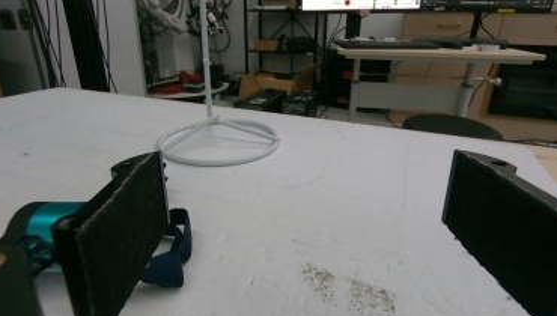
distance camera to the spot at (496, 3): 1.52 m
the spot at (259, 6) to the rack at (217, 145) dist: 2.99 m
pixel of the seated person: Not found
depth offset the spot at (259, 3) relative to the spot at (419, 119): 1.98 m
